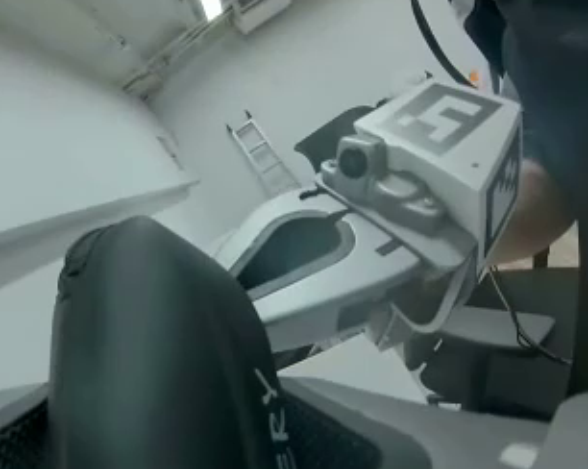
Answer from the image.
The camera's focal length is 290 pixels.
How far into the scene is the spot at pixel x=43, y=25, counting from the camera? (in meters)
1.46 meters
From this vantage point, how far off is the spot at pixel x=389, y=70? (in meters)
3.91 meters
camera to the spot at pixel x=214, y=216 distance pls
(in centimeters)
411 centimeters
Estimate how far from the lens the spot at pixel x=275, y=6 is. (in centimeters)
347 centimeters
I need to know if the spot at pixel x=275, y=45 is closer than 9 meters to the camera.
yes
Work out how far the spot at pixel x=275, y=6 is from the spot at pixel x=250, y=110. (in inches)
58 inches
